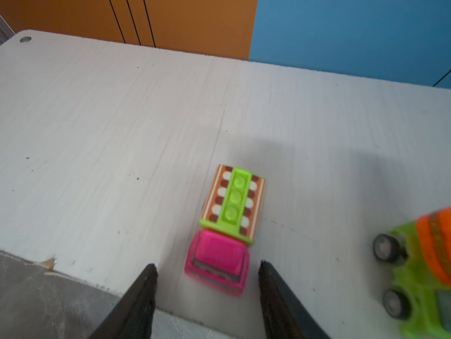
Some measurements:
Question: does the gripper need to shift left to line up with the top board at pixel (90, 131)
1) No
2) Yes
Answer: 2) Yes

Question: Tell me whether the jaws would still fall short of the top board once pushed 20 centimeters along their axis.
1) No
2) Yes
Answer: 1) No

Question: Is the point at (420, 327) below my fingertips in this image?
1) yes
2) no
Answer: 1) yes

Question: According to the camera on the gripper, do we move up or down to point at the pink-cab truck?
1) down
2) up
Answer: 2) up

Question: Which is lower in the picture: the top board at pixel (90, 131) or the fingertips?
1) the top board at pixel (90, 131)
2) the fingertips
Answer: 2) the fingertips

